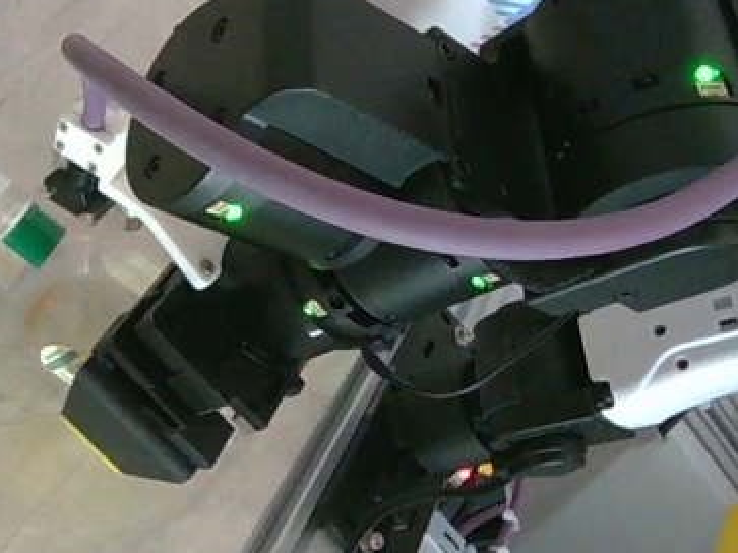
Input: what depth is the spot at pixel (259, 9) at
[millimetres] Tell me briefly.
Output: In this image, the depth of the spot at pixel (259, 9) is roughly 182 mm.
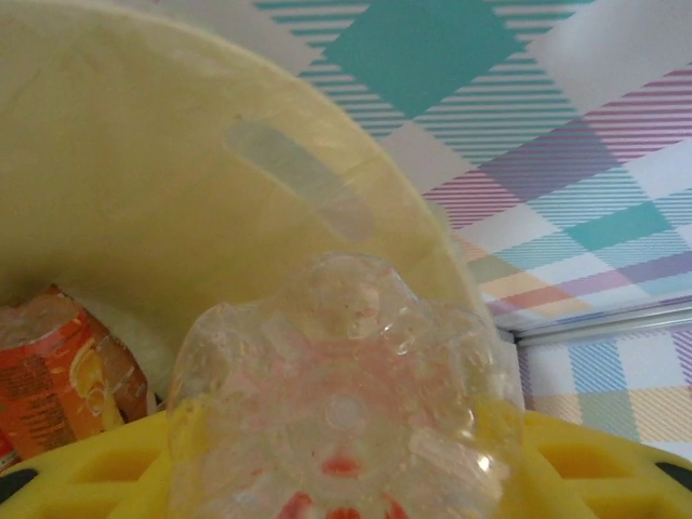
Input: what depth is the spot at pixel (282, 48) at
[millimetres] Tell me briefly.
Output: In this image, the depth of the spot at pixel (282, 48) is roughly 257 mm.
